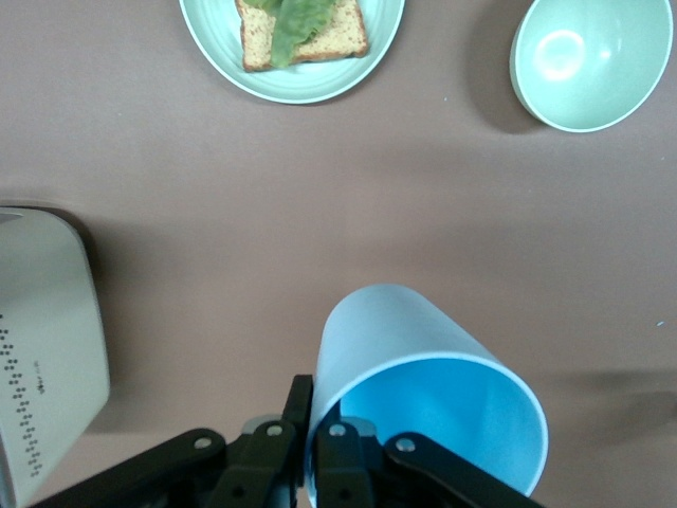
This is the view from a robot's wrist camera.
hey which is further back, the point at column 48, row 436 or the point at column 395, row 454
=> the point at column 48, row 436
What's the distance to the point at column 204, row 153 from the camera position? A rough figure will do.
=> approximately 42 centimeters
How far is the point at column 240, row 35 from where the picture was taken? A rough figure will do.
=> approximately 37 centimeters
How far from the camera would you say the point at column 548, row 134 is? A rough figure will do.
=> approximately 42 centimeters
What depth does the camera see the point at column 170, row 101 at? A rough figure will do.
=> approximately 40 centimeters
What's the camera depth reading for the point at column 58, row 308? A rough figure will do.
=> approximately 38 centimeters
